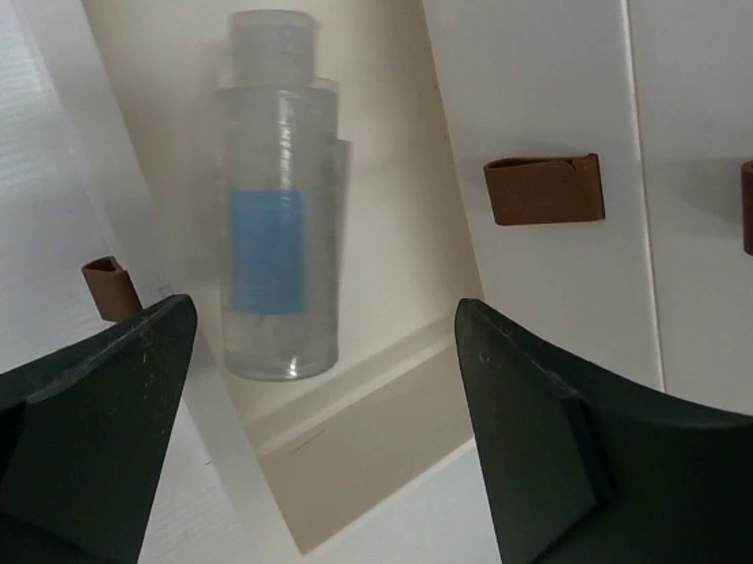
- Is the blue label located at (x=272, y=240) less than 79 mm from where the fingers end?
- Yes.
